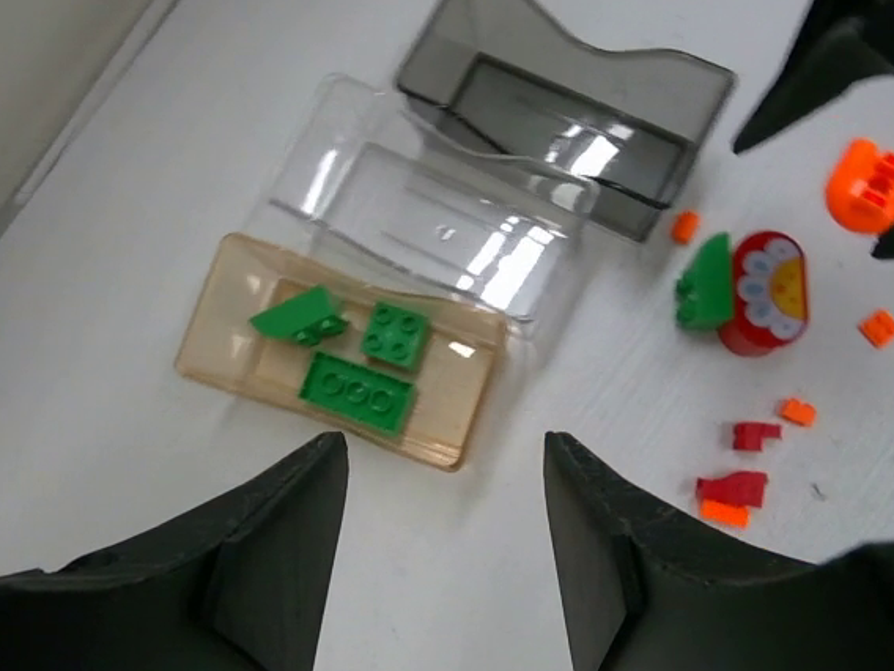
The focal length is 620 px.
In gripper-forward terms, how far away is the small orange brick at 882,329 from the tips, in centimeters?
Roughly 15.2 centimeters.
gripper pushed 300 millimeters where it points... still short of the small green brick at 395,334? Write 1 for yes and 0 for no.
0
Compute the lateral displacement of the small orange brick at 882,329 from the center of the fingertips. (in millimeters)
Right: 238 millimeters.
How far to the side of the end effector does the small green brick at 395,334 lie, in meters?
Left: 0.033 meters.
